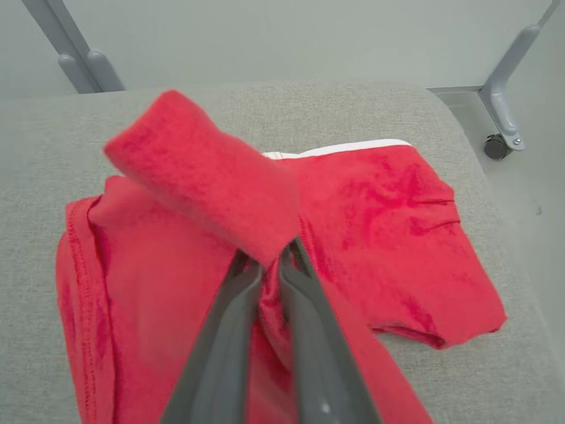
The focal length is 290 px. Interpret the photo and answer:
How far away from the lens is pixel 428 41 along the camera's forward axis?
67.4 centimetres

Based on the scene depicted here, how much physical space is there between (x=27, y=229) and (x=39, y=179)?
54mm

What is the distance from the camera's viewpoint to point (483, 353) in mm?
220

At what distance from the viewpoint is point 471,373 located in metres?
0.212

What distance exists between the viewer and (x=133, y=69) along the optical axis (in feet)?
2.097

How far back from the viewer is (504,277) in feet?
0.818

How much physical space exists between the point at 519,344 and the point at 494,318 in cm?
5.7

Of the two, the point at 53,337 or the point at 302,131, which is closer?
the point at 53,337

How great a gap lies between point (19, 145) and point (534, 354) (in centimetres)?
49.5

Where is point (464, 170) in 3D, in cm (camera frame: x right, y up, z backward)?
(18.1, 4.2, -30.3)

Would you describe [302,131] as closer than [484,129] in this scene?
Yes

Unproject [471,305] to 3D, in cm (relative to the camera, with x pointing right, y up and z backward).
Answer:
(12.5, -6.3, -20.1)

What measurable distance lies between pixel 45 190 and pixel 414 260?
0.318m

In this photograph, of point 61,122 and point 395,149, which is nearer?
point 395,149

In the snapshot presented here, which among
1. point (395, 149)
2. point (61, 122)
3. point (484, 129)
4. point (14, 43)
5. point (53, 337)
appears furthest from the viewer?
point (484, 129)

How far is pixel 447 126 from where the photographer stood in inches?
13.34

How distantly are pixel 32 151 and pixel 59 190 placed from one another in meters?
0.067

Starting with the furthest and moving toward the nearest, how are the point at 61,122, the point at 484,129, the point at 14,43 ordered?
the point at 484,129 → the point at 14,43 → the point at 61,122

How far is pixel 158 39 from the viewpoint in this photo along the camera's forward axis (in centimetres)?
58.4

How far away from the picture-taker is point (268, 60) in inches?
26.06

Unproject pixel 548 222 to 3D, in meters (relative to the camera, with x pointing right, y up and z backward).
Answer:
(0.560, -0.022, -0.636)

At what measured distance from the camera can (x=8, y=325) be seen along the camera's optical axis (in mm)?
195

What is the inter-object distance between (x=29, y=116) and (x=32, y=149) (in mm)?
59
